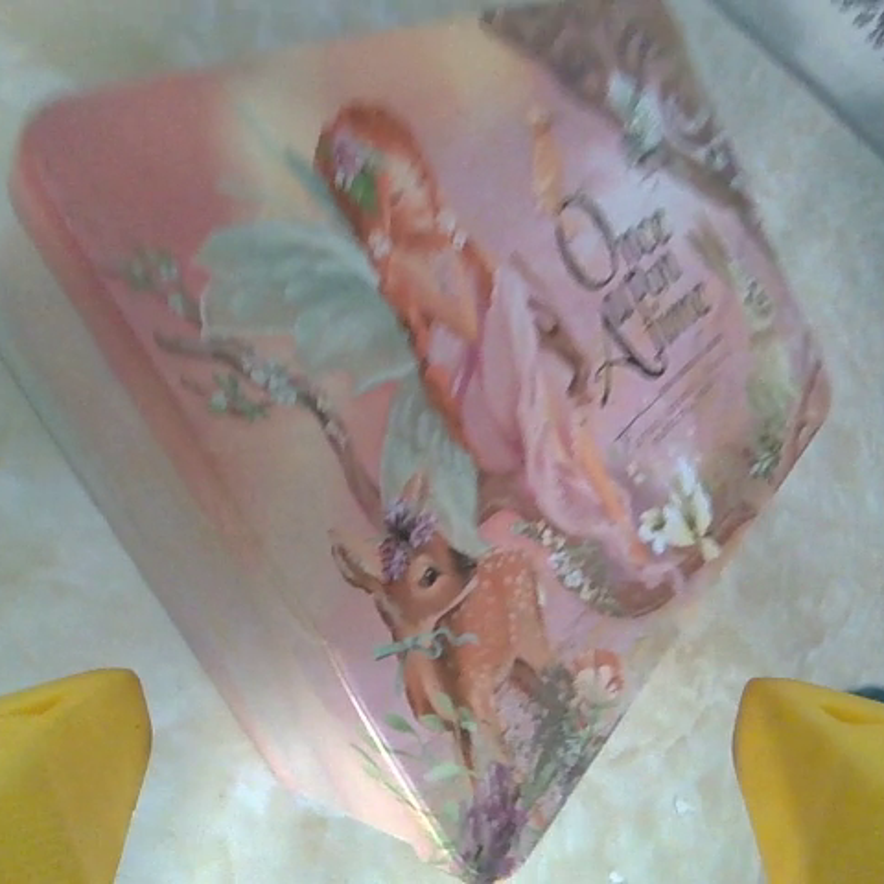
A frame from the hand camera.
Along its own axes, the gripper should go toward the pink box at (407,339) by 8mm left and 22mm up.
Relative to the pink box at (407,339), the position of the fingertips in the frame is lower.
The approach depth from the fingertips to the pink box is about 88mm.
